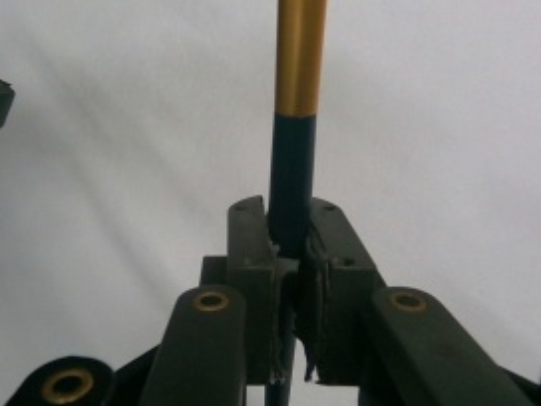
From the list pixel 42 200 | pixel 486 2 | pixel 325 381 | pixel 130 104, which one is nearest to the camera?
pixel 325 381

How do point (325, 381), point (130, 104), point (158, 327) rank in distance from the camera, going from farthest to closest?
point (130, 104) → point (158, 327) → point (325, 381)

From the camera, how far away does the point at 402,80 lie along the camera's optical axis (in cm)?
27.0

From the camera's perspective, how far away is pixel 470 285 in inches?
7.99

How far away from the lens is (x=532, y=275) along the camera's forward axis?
205 mm

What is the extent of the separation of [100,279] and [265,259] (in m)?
0.157

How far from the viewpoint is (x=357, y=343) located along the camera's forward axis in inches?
3.09

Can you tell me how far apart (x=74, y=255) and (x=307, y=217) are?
16.9cm

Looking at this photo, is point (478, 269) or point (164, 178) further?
point (164, 178)

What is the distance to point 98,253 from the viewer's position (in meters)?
0.218

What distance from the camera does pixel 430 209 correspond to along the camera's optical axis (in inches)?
8.80

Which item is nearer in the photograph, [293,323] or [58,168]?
[293,323]

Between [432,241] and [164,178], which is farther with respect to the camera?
[164,178]

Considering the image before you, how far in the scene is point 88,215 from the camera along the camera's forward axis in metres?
0.229

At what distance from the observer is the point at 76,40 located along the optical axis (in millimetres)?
302

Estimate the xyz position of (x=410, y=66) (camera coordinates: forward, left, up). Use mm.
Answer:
(276, -86, 84)

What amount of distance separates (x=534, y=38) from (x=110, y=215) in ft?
0.918

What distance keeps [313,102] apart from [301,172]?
0.53 inches

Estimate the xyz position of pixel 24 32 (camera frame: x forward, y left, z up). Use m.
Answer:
(0.309, 0.181, 0.126)

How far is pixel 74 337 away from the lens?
0.642 ft

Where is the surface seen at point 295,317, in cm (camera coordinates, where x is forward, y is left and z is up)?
(9.1, -0.5, -2.4)

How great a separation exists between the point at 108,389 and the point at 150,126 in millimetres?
222

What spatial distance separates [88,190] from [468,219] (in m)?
0.202
